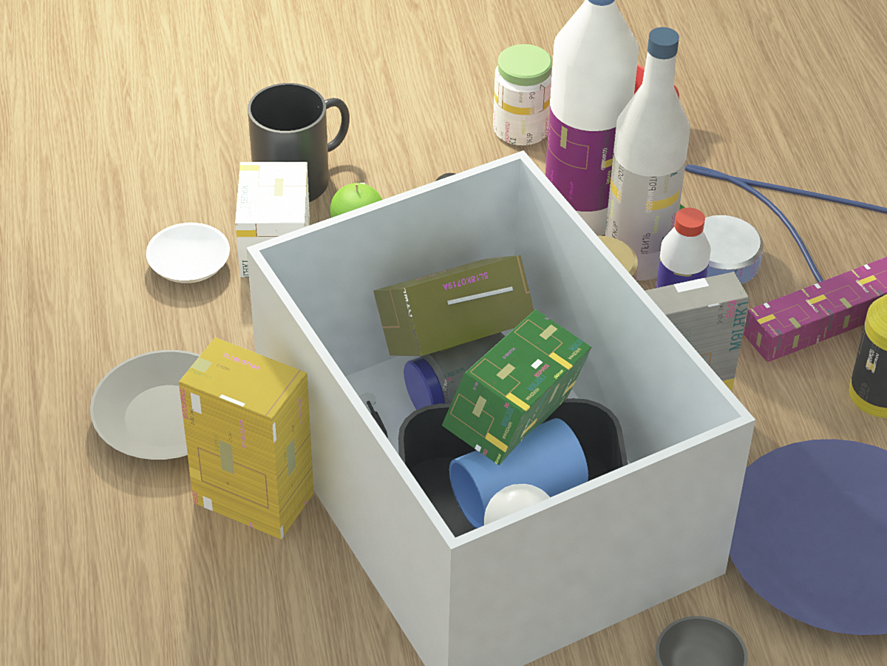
Q1. Is distance camera to the coin seen at [368, 397] smaller than 15 ft?
A1. Yep.

Q2. Quick sanity check: point [29, 291] more than 4.8 ft out from the camera?
A2. Yep.

Q3. How far off is the mug seen at [528, 464] from whoever took this picture? Measure in feet. Digits only.
A3. 5.9

Q4. How far back from the lens is point [189, 231]? Measure in feet. Digits only.
A4. 7.0

Q5. Give me the depth of point [573, 148]. Measure in feet. Digits only.
A5. 6.8

Q6. From the camera, how far is point [329, 212]? Measure in feet. Digits only.
A6. 7.1

Q7. What's the camera's distance to point [429, 418]? Measure in feet. Digits only.
A7. 6.2

Q8. How much distance separates the camera from point [341, 208]? Measure in feet. Digits only.
A8. 6.9

